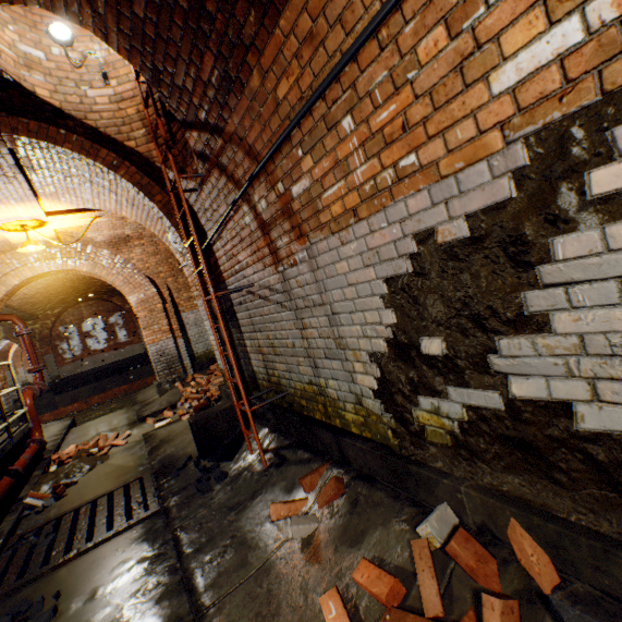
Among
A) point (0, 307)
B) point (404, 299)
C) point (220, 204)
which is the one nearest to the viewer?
point (404, 299)

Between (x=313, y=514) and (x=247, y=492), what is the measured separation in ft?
3.48

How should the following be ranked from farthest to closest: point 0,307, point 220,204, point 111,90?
1. point 0,307
2. point 111,90
3. point 220,204

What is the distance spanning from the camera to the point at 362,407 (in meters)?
2.73

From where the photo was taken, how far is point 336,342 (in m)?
2.77

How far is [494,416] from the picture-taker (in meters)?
1.70

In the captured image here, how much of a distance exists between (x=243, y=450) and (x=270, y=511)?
1559 millimetres

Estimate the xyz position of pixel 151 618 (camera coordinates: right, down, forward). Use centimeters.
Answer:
(-115, 223, 267)

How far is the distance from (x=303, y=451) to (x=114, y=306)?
23.1 meters

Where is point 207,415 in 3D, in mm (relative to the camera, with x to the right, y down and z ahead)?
(-1376, 1394, 4787)

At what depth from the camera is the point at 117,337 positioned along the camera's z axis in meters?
22.8

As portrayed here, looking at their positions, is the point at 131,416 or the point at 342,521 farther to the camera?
the point at 131,416

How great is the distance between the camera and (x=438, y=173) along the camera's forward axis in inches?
60.9

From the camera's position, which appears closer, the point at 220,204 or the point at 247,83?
the point at 247,83

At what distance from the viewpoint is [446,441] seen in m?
2.00

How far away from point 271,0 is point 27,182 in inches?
218

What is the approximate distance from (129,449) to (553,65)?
25.9ft

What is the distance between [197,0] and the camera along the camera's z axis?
2.15m

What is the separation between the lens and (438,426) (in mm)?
2031

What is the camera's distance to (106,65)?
413 centimetres

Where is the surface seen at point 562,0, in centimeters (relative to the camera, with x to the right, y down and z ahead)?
(77, -95, 100)

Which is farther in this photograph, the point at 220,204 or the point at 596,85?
the point at 220,204

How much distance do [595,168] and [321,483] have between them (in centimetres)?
278
